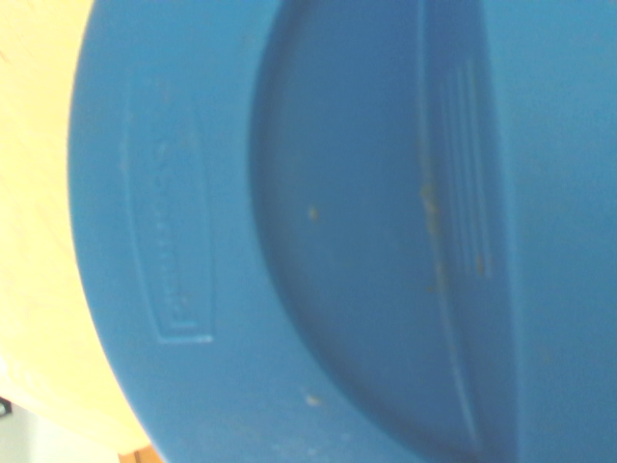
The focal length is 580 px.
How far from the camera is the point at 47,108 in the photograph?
12.65 inches

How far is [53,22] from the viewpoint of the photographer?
0.281 m

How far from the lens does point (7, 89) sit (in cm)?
30.2

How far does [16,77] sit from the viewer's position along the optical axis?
29.9 cm

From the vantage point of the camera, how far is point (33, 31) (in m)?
0.281

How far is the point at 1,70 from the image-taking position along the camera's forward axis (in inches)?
11.52

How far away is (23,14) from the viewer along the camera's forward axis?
27.2 centimetres

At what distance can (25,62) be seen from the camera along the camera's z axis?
29.3cm

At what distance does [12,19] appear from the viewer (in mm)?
272
